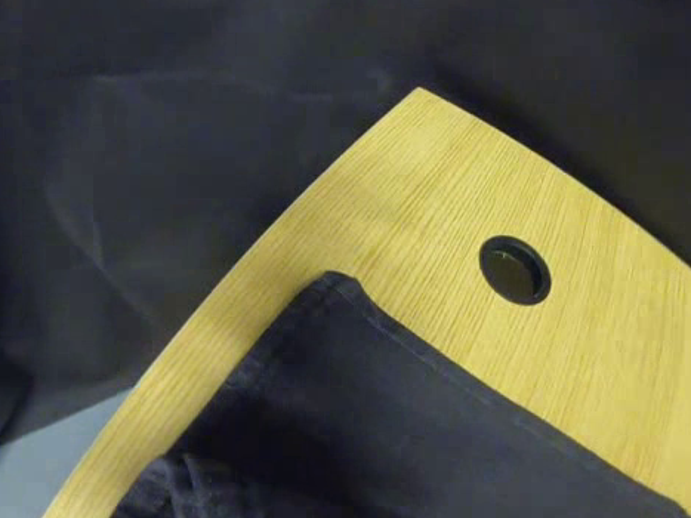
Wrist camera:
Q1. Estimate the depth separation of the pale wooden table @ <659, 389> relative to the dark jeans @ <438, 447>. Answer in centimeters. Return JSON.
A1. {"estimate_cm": 7.3}

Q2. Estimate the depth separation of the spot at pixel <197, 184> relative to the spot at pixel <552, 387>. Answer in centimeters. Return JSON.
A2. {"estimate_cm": 27.9}

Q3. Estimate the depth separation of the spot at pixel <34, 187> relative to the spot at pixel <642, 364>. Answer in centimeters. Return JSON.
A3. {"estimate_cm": 14.1}

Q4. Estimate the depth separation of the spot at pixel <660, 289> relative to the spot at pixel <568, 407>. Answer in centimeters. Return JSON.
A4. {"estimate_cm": 10.4}

